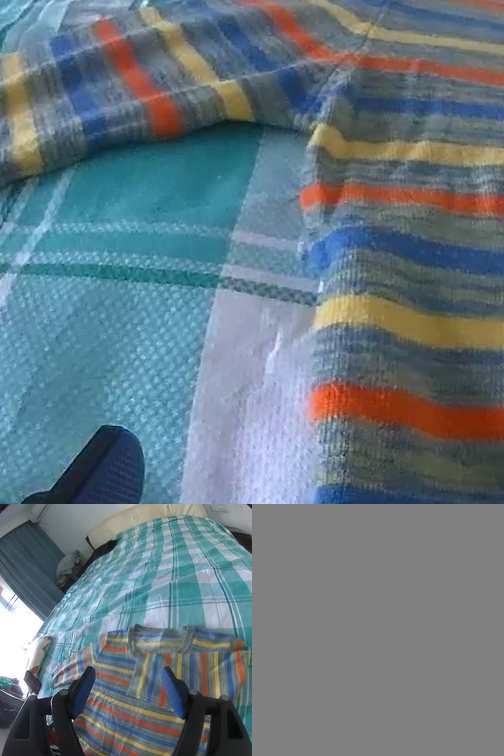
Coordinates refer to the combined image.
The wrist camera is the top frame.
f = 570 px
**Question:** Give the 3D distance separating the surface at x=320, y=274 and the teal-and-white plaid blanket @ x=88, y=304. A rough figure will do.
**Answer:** 7cm.

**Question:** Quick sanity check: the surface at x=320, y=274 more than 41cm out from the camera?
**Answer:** No.

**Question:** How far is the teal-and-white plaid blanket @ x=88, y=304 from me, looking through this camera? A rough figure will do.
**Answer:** 18cm.

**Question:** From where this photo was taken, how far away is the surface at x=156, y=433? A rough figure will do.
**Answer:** 15cm.

